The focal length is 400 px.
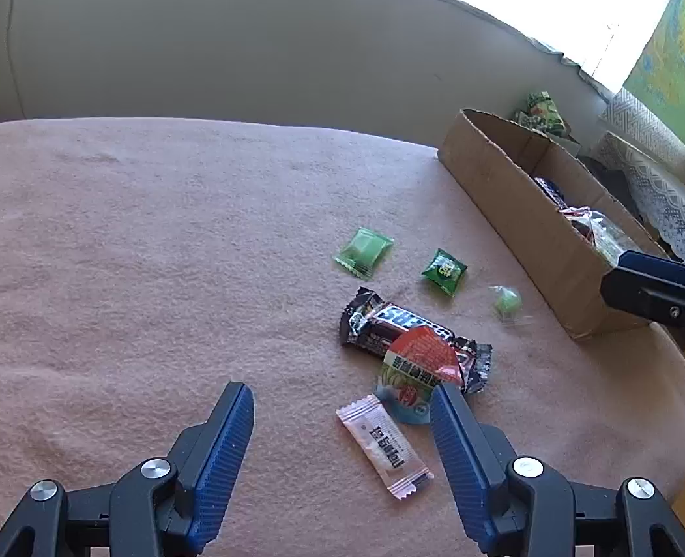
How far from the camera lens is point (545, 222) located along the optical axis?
0.278 meters

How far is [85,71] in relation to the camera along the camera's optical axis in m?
0.521

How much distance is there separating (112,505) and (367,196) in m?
0.280

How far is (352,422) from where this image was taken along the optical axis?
167 mm

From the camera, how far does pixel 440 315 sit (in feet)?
0.789

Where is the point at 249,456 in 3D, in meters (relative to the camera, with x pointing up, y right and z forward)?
(-0.071, -0.037, 0.145)

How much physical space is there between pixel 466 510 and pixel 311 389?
0.113 m

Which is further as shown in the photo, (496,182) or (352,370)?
(496,182)

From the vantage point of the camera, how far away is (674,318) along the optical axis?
0.423 feet

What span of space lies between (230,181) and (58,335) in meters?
0.163

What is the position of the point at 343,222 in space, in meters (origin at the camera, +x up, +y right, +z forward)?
(0.040, 0.000, 0.280)

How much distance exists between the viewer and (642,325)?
0.314 meters

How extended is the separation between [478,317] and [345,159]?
181 mm

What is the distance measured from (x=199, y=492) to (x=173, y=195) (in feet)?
0.711

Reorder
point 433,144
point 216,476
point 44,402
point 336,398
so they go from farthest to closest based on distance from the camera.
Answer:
point 433,144 → point 336,398 → point 44,402 → point 216,476

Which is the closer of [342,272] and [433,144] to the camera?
[342,272]

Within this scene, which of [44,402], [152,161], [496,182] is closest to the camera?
[44,402]

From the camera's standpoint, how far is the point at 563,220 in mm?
259

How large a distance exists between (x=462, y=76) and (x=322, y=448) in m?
0.877

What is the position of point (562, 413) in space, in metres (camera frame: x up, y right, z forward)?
(-0.081, 0.134, 0.209)

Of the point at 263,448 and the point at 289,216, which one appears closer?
the point at 263,448

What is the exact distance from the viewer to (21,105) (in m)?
0.501

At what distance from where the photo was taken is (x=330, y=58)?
683mm
